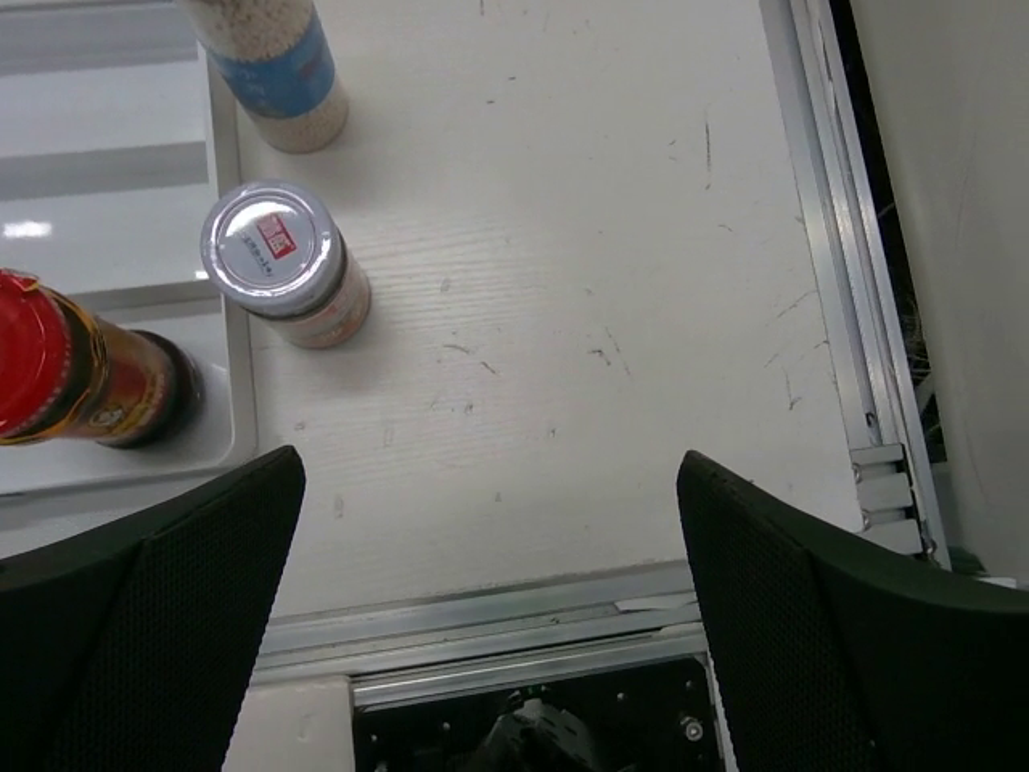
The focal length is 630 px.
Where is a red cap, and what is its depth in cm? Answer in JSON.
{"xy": [34, 328], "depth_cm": 22.8}
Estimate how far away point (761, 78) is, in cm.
41.3
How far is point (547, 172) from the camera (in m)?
0.395
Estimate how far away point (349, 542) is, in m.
0.361
